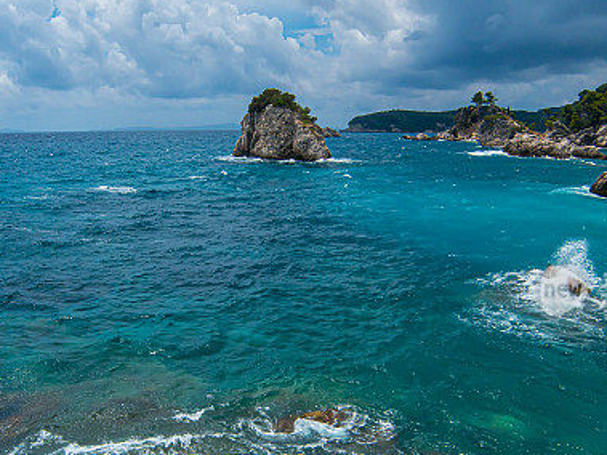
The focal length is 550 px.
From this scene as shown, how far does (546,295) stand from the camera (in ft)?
105

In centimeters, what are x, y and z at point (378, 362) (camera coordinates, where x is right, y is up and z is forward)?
(304, -570, 2285)

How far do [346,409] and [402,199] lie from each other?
56044 mm

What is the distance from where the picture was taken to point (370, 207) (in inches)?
2609

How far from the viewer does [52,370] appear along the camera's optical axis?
2099 cm

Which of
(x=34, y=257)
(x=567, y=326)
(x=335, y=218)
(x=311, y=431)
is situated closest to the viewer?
(x=311, y=431)

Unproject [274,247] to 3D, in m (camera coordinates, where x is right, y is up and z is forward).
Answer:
(-2.49, -1.81, 44.55)

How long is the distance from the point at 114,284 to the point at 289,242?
55.4 feet

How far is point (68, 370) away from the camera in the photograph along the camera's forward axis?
69.1ft

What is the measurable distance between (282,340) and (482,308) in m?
11.4

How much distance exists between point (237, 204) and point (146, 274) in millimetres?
31702

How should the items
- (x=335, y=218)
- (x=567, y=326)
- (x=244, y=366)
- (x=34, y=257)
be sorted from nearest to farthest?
(x=244, y=366) < (x=567, y=326) < (x=34, y=257) < (x=335, y=218)

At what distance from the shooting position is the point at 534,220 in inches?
2267

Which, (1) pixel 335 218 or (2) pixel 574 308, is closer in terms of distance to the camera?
(2) pixel 574 308

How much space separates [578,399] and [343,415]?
8472 mm

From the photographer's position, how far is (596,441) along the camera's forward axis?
17.5 meters

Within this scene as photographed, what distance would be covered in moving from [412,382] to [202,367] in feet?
27.3

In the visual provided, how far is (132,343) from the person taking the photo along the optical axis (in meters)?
24.1

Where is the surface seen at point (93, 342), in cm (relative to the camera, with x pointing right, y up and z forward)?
(-962, -527, 2407)

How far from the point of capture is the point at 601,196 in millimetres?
73812

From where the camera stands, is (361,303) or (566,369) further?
(361,303)

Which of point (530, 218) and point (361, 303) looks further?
point (530, 218)

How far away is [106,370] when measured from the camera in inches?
836
